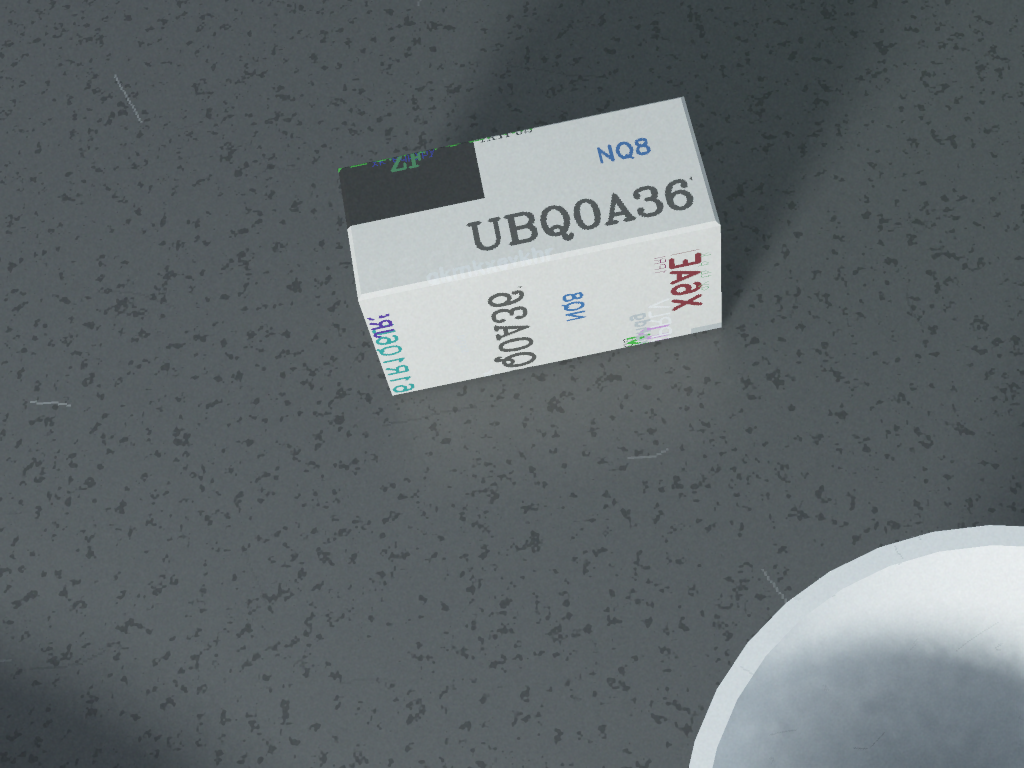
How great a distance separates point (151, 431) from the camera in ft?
1.192

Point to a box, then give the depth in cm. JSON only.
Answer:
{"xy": [535, 246], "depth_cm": 32.8}

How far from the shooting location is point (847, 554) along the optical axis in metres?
0.333

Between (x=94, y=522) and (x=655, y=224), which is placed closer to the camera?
(x=655, y=224)

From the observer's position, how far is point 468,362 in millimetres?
354

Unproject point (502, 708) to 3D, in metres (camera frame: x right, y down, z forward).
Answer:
(-0.002, 0.061, 0.326)

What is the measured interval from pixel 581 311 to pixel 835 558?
6.9cm

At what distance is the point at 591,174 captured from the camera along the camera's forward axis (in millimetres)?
334

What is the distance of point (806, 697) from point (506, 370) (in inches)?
5.00

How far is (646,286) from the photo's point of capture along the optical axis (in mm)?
340

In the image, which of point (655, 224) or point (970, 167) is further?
point (970, 167)

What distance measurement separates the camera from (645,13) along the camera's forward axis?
0.403 m

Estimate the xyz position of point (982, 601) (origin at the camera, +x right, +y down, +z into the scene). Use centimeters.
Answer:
(6.7, 3.1, 24.6)

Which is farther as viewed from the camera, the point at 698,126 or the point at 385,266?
the point at 698,126

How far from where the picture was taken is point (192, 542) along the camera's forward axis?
35.0 centimetres

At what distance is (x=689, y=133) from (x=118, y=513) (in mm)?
140

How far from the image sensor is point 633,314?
0.349m

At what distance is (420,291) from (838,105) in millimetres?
115
